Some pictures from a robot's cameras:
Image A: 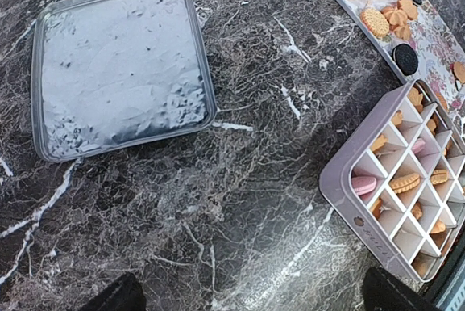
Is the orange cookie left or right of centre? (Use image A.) Right.
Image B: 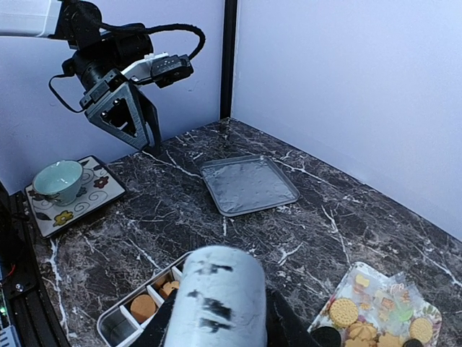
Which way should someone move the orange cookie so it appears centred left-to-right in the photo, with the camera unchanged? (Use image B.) Left.
